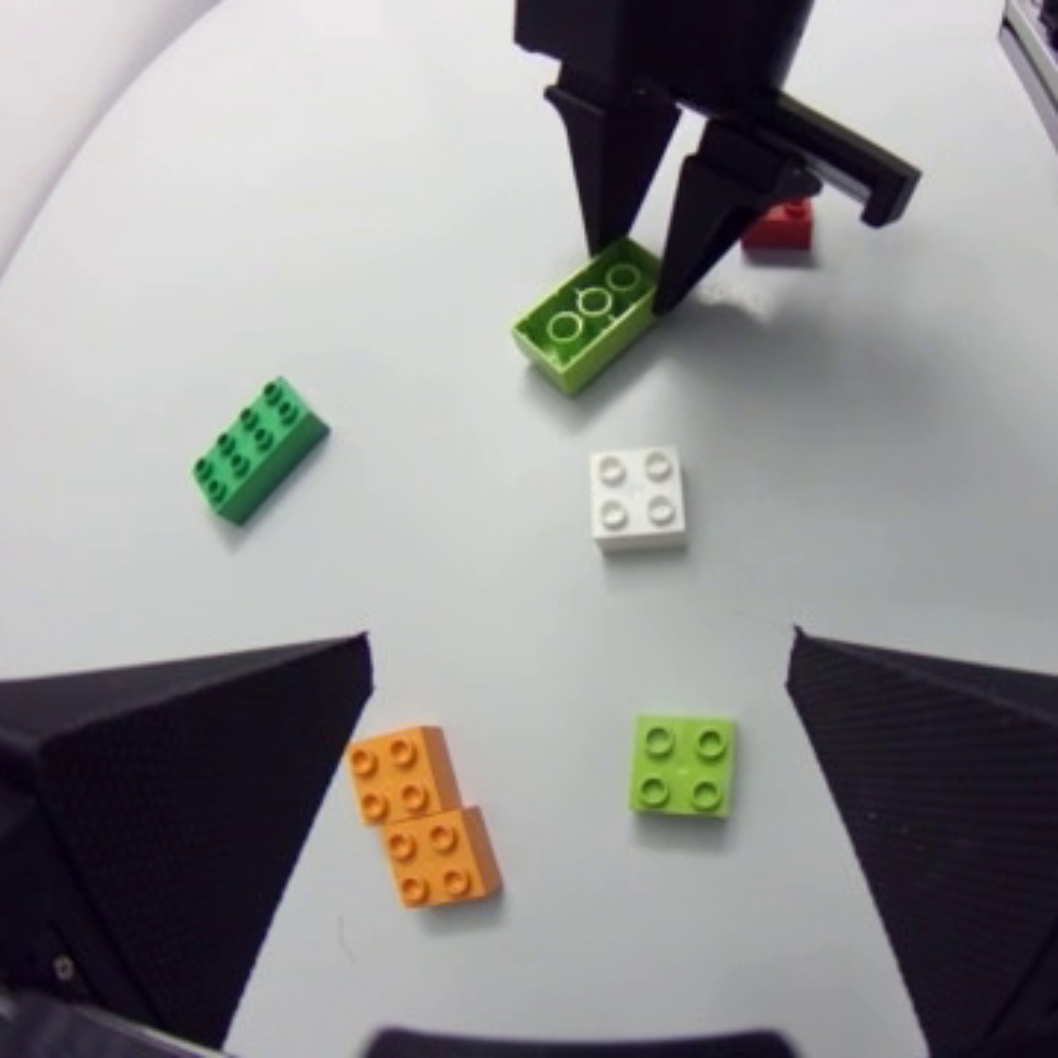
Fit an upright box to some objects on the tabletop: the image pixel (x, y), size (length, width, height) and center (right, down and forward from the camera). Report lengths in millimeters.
- orange toy brick: [448, 856], [33, 32, 22], [-30, 114, 210] mm
- white toy brick: [636, 495], [33, 30, 22], [39, -8, 230] mm

